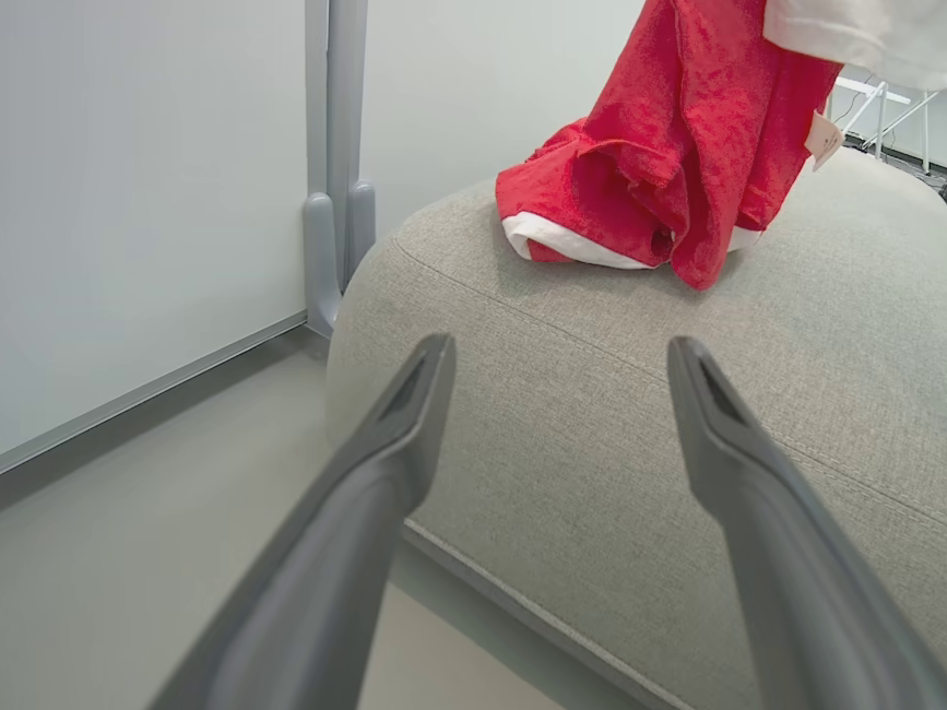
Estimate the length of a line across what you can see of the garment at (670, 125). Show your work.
Physical size ≈ 13.2 cm
Edge pixels: (609, 81), (780, 205)
Size in pixels = √((780 − 609)² + (205 − 81)²) = 211 px
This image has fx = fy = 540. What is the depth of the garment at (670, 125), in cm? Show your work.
Depth = focal length × physical size / size in pixels = 540 × 13.2 / 211 = 33.8 cm
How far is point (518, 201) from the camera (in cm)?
35.2
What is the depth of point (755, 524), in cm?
7.2
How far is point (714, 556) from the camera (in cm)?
30.8
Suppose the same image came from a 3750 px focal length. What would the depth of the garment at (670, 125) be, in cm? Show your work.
Depth = focal length × physical size / size in pixels = 3750 × 13.2 / 211 = 234.6 cm
